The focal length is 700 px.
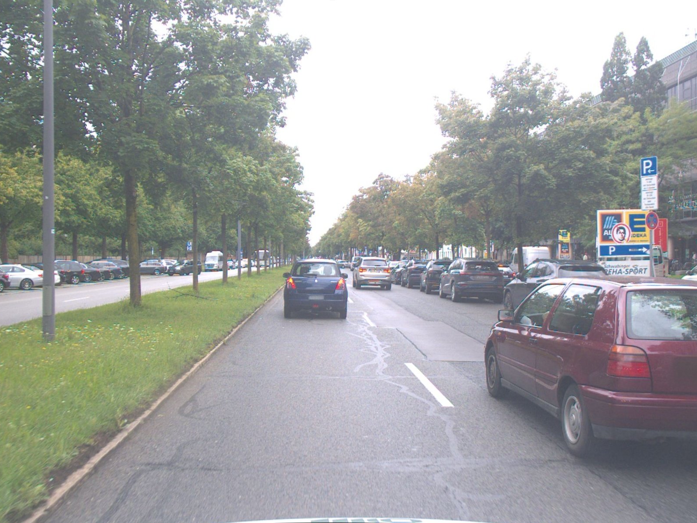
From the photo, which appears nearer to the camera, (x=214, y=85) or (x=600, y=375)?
(x=600, y=375)

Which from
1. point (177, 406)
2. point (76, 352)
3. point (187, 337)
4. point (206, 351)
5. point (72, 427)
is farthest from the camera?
point (187, 337)

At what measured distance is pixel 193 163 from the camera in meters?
20.2

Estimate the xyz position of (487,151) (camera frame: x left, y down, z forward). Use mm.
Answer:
(-5882, -4431, 30010)

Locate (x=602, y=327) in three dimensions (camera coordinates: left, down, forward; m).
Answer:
(-2.23, 0.56, 6.26)

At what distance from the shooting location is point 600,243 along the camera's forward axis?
20296 millimetres

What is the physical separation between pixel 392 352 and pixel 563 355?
613cm

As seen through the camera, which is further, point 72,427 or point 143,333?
point 143,333

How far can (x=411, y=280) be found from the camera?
4007cm

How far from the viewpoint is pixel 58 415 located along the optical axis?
566cm

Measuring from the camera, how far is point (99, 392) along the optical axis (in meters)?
6.62

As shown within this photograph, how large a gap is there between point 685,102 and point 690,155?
389cm

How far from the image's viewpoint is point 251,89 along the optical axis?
1547cm

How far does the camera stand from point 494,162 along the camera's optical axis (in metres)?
25.4

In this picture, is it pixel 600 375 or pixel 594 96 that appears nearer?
pixel 600 375

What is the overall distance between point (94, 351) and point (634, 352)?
7532 mm

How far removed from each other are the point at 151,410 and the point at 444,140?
22.8 meters

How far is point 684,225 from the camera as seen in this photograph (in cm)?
5424

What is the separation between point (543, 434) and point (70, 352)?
6.51 meters

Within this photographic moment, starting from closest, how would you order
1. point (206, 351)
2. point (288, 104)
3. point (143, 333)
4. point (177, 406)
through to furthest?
point (177, 406) < point (206, 351) < point (143, 333) < point (288, 104)

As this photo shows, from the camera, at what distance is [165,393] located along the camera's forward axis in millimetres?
7573

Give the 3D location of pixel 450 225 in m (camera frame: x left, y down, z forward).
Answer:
(-6.69, -2.29, 46.48)

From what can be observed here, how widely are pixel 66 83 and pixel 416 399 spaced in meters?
9.43
